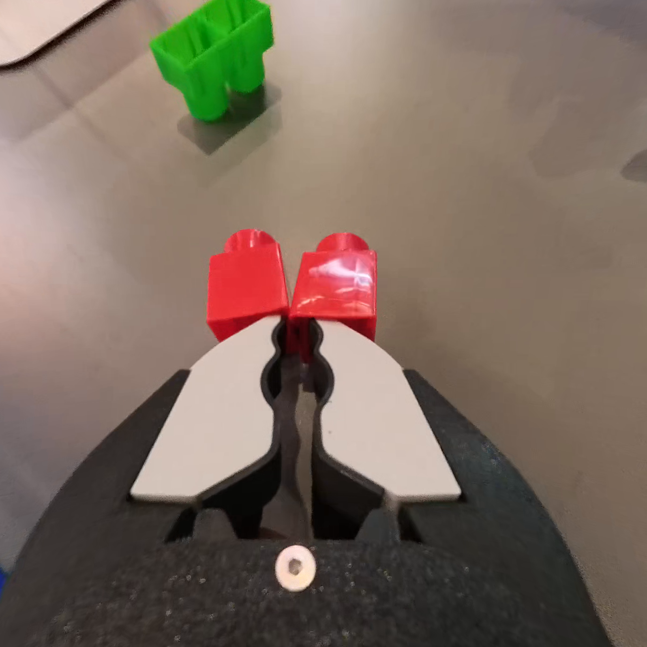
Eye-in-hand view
distance from camera to the spot at (x=410, y=13) = 249 millimeters
camera range to the spot at (x=356, y=128) = 210 millimeters
far object the spot at (x=177, y=383) vs the spot at (x=11, y=420) = the spot at (x=11, y=420)
the spot at (x=339, y=222) distance from viewpoint = 186 millimeters
the spot at (x=192, y=423) range from camera = 74 millimeters
